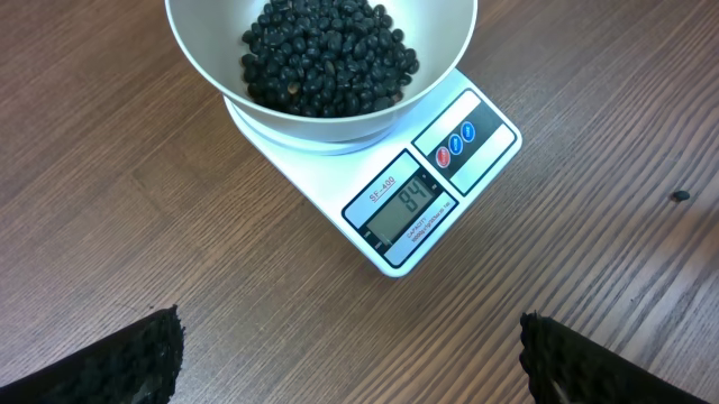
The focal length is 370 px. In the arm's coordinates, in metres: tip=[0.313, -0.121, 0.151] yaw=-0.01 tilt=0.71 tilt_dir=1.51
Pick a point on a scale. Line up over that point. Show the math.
Scale: pixel (371, 178)
Going straight down, the gripper lands at: (349, 309)
Gap right in the image ≈ 0.014 m
Gap up in the image ≈ 0.089 m
Image right, in the arm's axes = (cos(yaw), sin(yaw)) = (cos(-0.01), sin(-0.01)) = (1.000, -0.010)
Image up, in the arm's axes = (-sin(yaw), cos(yaw)) = (0.010, 1.000)
Move = gap right × image right + gap up × image up = 0.014 × (1.000, -0.010) + 0.089 × (0.010, 1.000) = (0.015, 0.089) m
New position = tip + move = (0.313, -0.121) + (0.015, 0.089) = (0.328, -0.032) m
Length of the move = √(0.015² + 0.089²) = 0.090 m
Lined up to begin with (within 0.02 m)? 0.090 ≥ 0.02, so no
